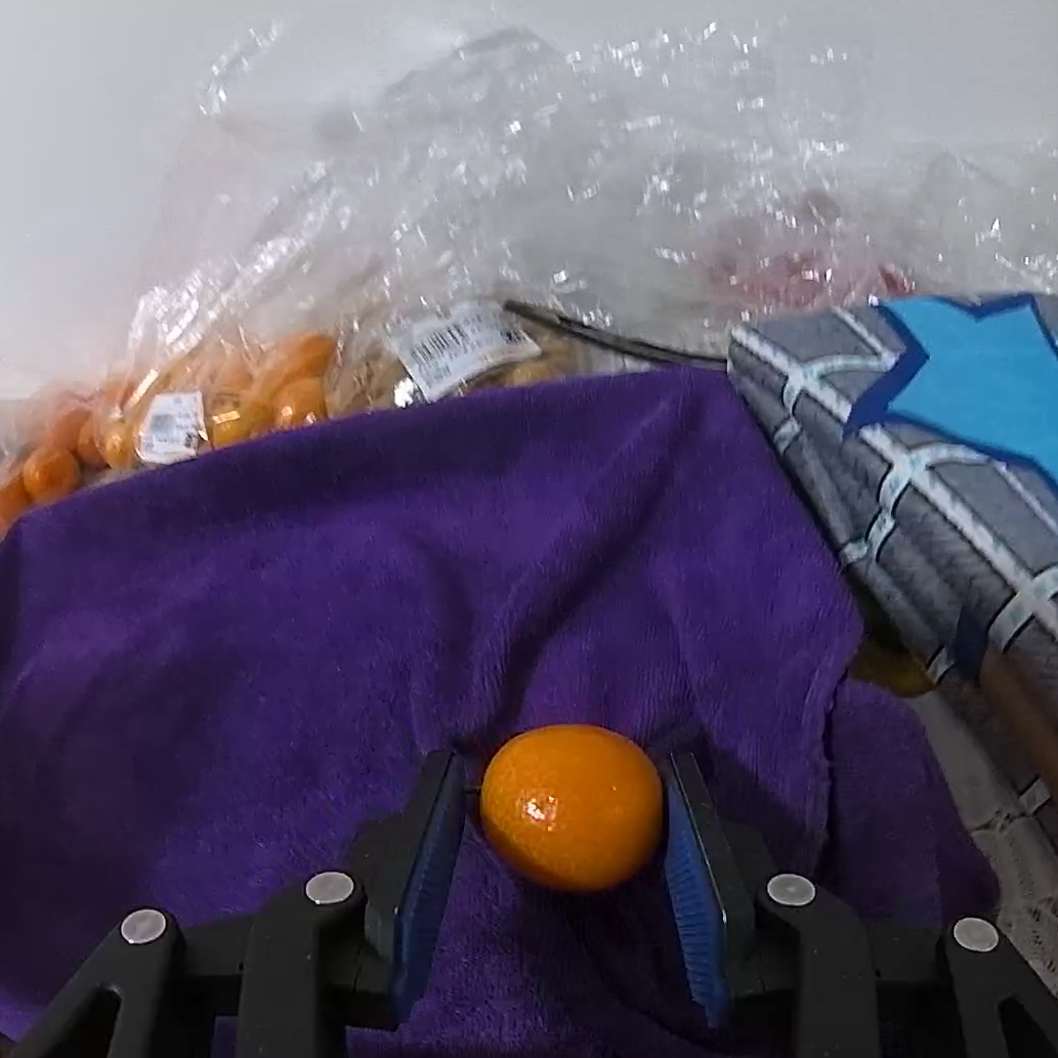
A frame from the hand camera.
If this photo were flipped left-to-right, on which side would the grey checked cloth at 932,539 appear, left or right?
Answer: left
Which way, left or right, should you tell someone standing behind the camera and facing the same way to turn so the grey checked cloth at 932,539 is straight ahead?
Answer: right
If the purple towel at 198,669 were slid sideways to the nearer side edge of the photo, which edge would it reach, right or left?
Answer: left
